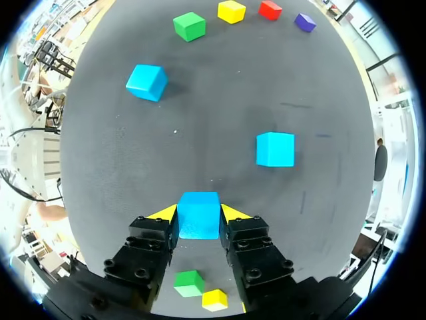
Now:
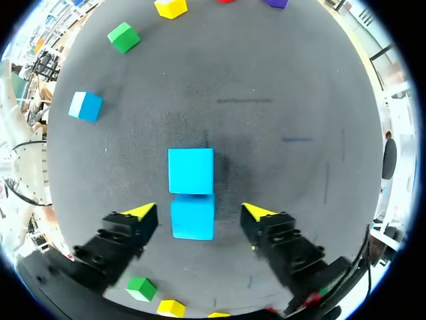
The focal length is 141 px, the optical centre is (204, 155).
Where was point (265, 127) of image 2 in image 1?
[311, 124]
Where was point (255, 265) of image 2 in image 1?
[300, 234]
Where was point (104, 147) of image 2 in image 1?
[173, 127]
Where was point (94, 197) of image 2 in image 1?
[147, 184]
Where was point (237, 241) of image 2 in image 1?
[293, 211]
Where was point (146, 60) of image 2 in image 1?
[218, 53]
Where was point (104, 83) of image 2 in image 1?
[166, 62]
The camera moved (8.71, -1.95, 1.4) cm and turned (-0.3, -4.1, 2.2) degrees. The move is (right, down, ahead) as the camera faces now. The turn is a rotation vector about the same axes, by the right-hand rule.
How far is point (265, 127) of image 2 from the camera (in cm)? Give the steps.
Match in image 1: (311, 124)
Lens distortion: too large to triangulate
Estimated depth ≈ 10.9 cm
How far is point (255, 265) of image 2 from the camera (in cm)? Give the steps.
Match in image 1: (300, 234)
Lens distortion: too large to triangulate
Estimated depth ≈ 11.1 cm
